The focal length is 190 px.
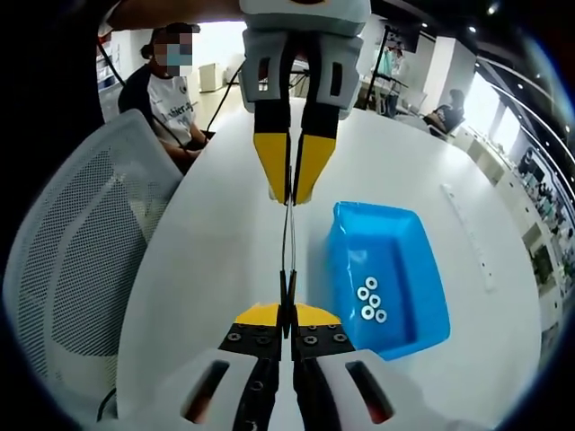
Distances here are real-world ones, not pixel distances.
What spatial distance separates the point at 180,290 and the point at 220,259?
2.38 inches

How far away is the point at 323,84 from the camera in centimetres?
9.5

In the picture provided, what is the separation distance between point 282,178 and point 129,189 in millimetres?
241

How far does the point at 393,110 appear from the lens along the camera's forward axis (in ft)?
6.722

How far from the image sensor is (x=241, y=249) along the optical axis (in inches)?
8.55

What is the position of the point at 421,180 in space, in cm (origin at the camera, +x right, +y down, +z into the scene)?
(31.6, -9.4, 36.6)

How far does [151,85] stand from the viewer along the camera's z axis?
430mm

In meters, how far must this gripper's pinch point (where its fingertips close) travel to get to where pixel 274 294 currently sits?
0.067

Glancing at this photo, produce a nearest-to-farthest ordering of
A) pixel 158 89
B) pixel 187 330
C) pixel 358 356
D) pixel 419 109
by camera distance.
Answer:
1. pixel 358 356
2. pixel 187 330
3. pixel 158 89
4. pixel 419 109

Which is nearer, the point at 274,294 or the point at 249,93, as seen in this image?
the point at 249,93

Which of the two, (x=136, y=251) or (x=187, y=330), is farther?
(x=136, y=251)

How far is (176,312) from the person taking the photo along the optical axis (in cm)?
15.8

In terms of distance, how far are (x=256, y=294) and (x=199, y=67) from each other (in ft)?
13.728

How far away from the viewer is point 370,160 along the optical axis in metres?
0.380

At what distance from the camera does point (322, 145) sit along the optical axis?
0.106 meters

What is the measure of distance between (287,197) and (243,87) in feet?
0.260

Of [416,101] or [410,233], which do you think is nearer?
[410,233]

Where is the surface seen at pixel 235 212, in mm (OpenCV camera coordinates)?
(-72, -10, 251)

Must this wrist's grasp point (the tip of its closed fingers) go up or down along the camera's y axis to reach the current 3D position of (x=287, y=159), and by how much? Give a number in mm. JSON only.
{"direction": "up", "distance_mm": 98}

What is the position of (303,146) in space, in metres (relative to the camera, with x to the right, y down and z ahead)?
(0.008, -0.043, 0.107)

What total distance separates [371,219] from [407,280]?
0.095 m

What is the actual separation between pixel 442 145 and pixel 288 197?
2.948ft

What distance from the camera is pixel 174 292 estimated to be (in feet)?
0.562

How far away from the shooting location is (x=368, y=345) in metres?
0.153

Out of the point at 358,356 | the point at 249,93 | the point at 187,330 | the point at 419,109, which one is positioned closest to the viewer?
the point at 358,356

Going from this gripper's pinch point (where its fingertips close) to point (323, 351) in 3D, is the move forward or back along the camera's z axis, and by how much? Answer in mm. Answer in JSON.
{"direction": "back", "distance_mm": 66}

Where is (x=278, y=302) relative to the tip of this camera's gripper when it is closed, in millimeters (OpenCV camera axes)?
(-14, 23, 57)
